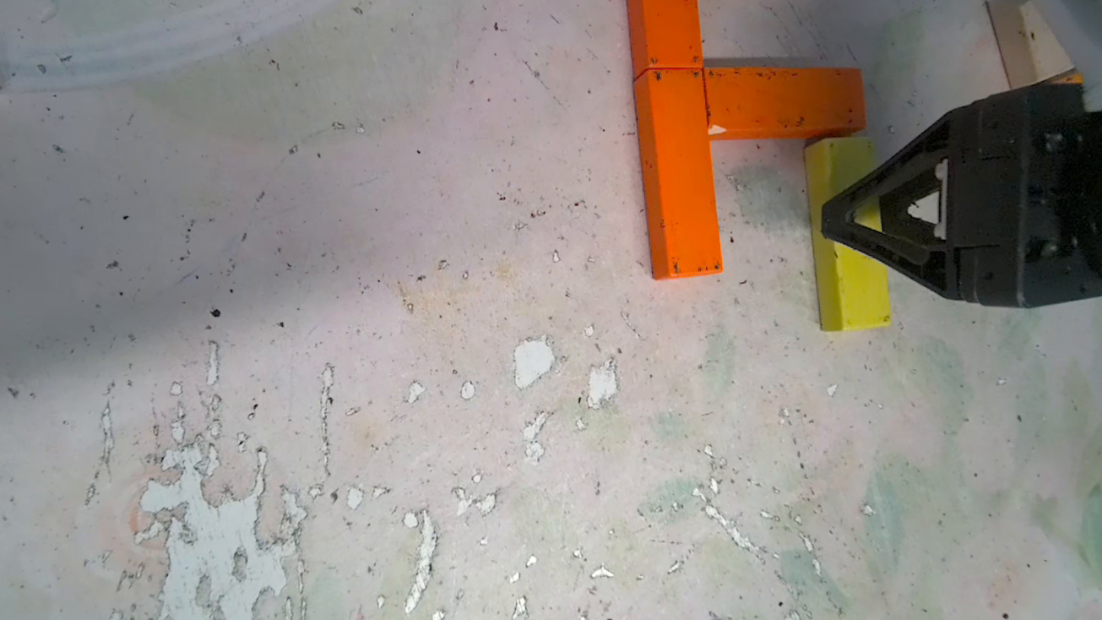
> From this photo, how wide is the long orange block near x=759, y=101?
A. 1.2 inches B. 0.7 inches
A. 1.2 inches
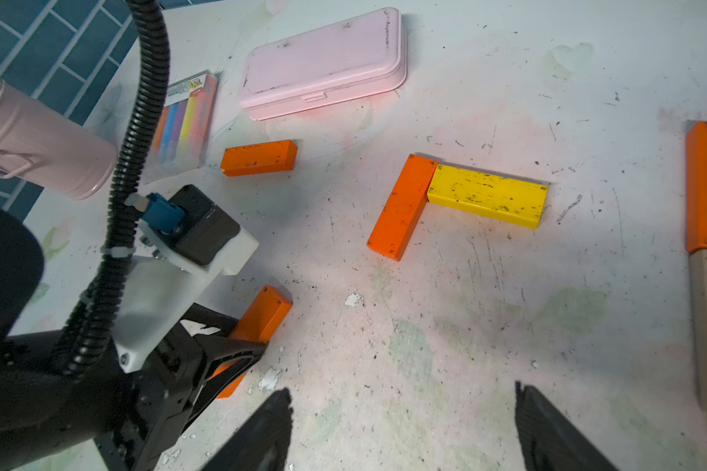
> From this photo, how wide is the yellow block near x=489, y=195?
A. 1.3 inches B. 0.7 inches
A. 1.3 inches
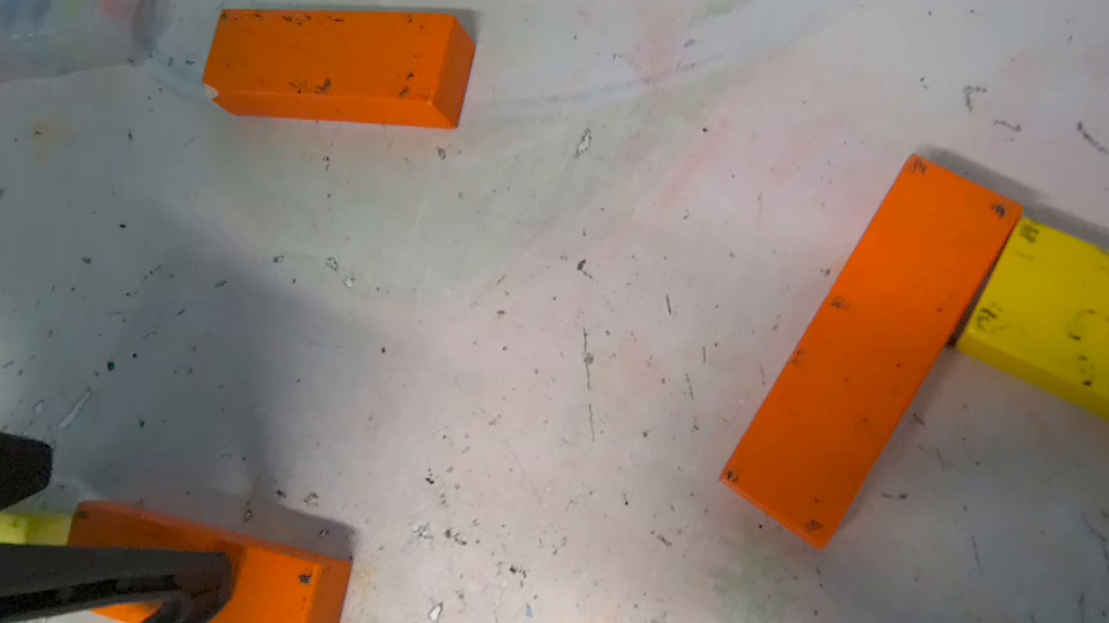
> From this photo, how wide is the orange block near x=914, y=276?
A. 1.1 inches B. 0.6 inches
A. 1.1 inches
